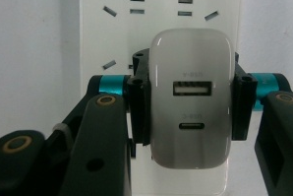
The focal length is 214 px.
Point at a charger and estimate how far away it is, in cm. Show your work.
Location: (191, 92)
Opposite edges: (192, 29), (192, 167)
Size in the image = 167 − 29 = 138 px
Actual size ≈ 5.9 cm
Distance = focal length × actual size ÷ size in the image = 214 × 5.9 ÷ 138 = 9.1 cm
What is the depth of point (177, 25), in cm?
11.1
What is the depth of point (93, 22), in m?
0.112
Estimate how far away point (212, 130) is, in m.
0.090
